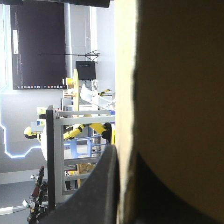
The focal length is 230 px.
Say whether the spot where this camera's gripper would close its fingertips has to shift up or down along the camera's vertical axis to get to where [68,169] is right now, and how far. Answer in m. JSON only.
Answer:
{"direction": "down", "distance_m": 0.816}

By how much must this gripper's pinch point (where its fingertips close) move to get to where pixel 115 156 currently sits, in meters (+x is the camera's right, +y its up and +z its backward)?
(-0.003, 0.006, 0.019)

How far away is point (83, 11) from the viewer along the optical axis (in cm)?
573.0

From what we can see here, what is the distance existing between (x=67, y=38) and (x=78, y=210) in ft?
20.14

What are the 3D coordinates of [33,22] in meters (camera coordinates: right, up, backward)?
(-1.886, 2.166, -5.574)

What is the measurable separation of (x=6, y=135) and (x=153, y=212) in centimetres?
652.2

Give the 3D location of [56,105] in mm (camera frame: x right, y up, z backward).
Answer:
(-1448, 168, -6100)

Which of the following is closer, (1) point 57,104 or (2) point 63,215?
(2) point 63,215

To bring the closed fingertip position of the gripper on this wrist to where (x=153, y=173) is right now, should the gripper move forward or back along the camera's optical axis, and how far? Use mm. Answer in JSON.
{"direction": "back", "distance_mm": 34}

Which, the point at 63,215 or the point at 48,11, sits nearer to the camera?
the point at 63,215

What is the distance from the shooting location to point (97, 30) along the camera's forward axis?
5740mm

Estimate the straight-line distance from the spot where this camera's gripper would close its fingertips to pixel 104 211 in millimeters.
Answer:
57

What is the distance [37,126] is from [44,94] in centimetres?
330.4

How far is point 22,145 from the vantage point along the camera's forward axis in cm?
612.7

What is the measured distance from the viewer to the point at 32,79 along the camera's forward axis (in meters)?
5.82

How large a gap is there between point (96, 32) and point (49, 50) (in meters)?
1.26

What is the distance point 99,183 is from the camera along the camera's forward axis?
8.2 centimetres

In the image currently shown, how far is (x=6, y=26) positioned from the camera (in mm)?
5472

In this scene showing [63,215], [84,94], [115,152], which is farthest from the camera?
[84,94]

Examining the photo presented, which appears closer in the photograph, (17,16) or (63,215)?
(63,215)

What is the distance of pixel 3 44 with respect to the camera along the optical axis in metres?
5.55

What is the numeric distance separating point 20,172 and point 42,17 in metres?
3.96

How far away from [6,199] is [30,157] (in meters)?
1.19

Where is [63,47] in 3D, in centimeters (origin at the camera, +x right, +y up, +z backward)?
(-121.8, 162.4, -580.4)

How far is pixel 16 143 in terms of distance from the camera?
19.959ft

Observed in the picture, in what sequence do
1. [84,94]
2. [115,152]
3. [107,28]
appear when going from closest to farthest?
[115,152]
[84,94]
[107,28]

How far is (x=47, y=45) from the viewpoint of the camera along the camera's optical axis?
571.8 cm
